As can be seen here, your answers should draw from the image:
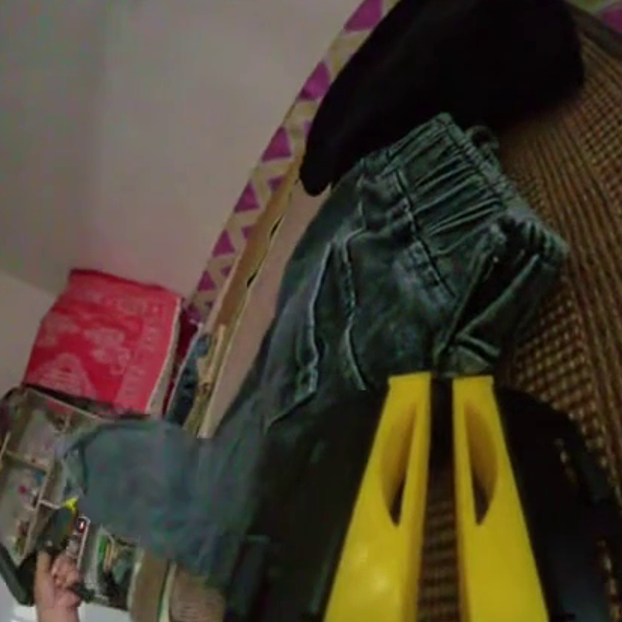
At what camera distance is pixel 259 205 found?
8.856 ft

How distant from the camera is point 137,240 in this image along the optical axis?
122.70 inches

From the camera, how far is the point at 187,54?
2055mm

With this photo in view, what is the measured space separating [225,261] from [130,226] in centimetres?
74.0

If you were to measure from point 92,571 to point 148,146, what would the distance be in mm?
2914

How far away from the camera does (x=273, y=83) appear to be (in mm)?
2111

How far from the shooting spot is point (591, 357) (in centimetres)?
17.9

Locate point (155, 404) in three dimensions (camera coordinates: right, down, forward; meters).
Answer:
(-1.197, 0.656, 3.169)

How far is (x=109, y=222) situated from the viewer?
9.918 ft

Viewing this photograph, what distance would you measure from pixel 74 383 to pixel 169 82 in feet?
6.983

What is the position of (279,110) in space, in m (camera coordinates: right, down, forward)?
(-0.216, -1.062, 2.225)

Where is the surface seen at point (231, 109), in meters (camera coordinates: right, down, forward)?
(-0.481, -1.089, 2.265)

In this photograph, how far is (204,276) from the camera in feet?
10.843

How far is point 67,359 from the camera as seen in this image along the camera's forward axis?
10.146 ft

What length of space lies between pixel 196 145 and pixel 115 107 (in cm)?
55.8

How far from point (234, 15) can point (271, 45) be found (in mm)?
246

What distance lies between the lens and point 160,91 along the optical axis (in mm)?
2234

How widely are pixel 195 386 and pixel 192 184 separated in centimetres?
186.7
